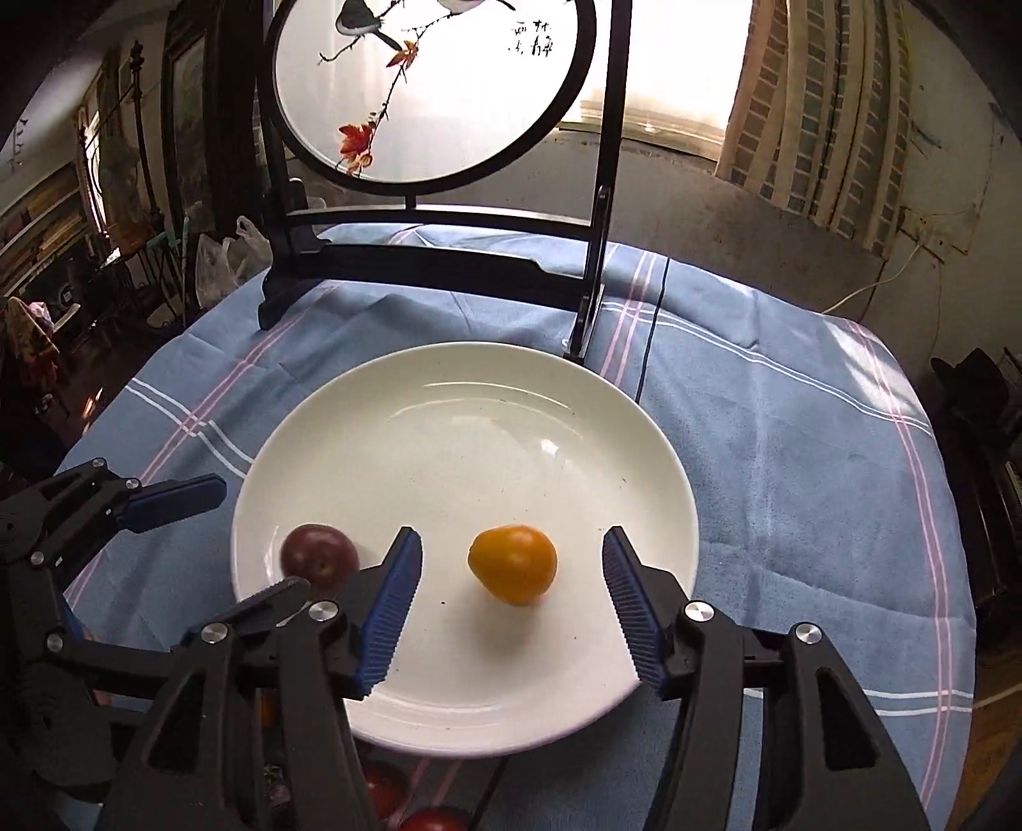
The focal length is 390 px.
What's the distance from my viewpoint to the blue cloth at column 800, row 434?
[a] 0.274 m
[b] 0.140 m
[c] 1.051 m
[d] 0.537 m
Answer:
a
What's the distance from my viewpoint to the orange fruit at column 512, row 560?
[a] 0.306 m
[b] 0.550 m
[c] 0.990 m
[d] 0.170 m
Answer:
d
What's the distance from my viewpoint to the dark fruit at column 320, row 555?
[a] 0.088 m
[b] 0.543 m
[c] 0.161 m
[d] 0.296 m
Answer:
c
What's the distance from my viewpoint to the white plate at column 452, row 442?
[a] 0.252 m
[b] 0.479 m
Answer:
a
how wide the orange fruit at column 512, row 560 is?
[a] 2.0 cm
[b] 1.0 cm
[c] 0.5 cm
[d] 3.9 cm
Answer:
d
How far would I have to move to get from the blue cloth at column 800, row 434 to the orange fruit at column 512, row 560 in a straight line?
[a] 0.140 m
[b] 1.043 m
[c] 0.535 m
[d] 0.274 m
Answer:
d
